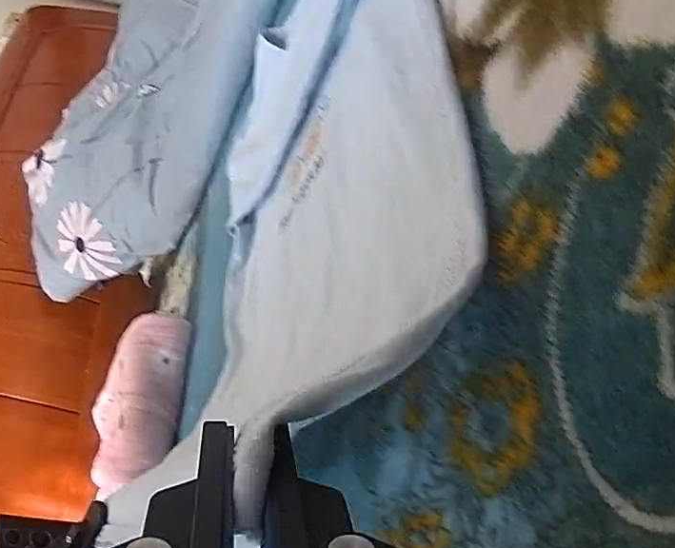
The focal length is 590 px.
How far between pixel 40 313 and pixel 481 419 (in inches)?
47.30

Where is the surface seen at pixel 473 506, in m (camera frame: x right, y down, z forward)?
(0.039, 0.063, 0.149)

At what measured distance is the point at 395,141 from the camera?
0.243 metres

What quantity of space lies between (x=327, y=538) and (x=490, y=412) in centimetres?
7.9

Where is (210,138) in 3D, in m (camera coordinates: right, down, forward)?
(-0.173, -0.190, 0.788)

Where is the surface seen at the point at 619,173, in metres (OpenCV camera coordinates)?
(0.065, -0.023, 0.121)

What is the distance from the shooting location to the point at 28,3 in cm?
179.0

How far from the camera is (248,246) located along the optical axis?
0.488 m

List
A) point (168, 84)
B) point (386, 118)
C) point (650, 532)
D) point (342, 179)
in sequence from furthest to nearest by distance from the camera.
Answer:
point (168, 84)
point (342, 179)
point (386, 118)
point (650, 532)

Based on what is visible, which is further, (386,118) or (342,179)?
(342,179)

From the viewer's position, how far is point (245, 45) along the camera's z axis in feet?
2.150

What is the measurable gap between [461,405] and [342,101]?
0.686 feet

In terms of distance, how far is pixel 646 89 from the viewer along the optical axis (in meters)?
0.114

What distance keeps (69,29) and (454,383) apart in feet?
6.063

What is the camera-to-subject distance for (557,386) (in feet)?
0.431

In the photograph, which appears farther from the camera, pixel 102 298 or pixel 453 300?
pixel 102 298

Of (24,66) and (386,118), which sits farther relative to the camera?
(24,66)

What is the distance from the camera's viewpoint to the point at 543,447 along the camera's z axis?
0.132 metres

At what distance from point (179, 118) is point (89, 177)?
0.936ft

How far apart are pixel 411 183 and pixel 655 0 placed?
0.122 m

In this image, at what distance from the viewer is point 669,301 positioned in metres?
0.104

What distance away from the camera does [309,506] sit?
9.6 cm

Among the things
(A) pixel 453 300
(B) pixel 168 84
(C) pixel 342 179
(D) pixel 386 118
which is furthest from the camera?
(B) pixel 168 84
